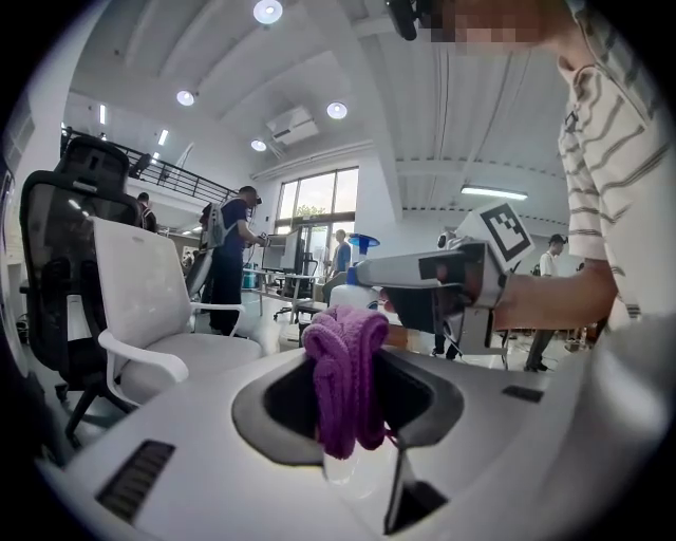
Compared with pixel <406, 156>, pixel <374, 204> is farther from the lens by 2.24 m.
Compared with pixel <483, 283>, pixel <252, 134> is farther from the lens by 3.98 m.
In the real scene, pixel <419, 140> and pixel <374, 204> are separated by 2.63 m, point to point.
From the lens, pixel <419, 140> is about 1.60 m away.
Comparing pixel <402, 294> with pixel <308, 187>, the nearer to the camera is pixel <402, 294>.
